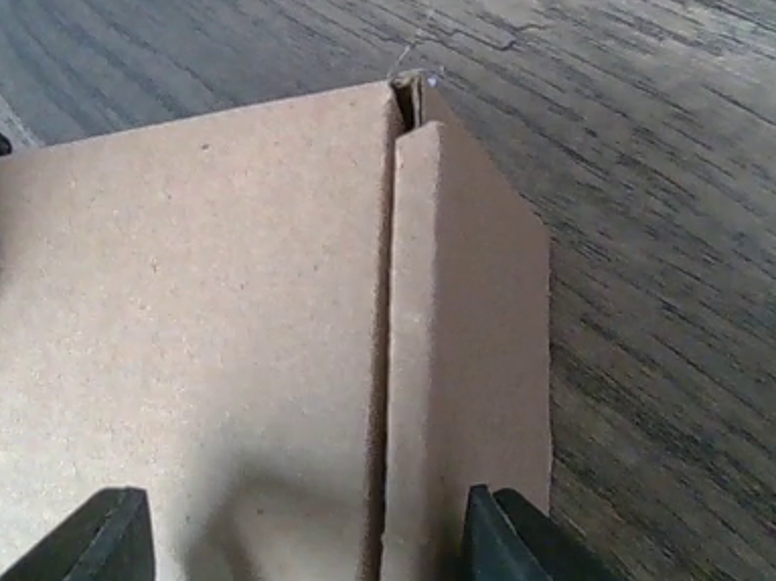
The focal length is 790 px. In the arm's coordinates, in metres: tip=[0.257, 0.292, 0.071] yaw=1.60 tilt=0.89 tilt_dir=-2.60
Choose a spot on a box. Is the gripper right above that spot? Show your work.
Box: pixel (268, 314)
Going straight down, the gripper lands at: (307, 534)
Offset right in the image ≈ -0.003 m
Offset up in the image ≈ 0.027 m
Image right, in the arm's axes = (cos(yaw), sin(yaw)) = (cos(1.60), sin(1.60)) = (-0.029, 1.000)
Image up, in the arm's axes = (-sin(yaw), cos(yaw)) = (-1.000, -0.029)
Move = offset right × image right + offset up × image up = -0.003 × (-0.029, 1.000) + 0.027 × (-1.000, -0.029) = (-0.027, -0.004) m
New position = tip + move = (0.257, 0.292) + (-0.027, -0.004) = (0.230, 0.288) m
Distance to move = √((-0.027)² + (-0.004)²) = 0.027 m
Lined up (within 0.02 m)? 0.027 ≥ 0.02, so no
